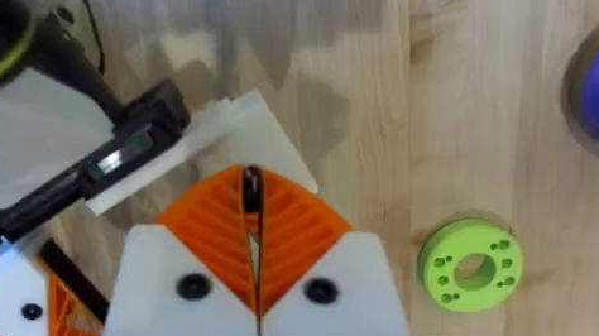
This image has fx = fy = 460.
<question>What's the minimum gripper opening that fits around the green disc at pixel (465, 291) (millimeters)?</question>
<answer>90 mm</answer>
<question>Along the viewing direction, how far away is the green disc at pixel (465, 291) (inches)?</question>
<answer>16.3 in</answer>
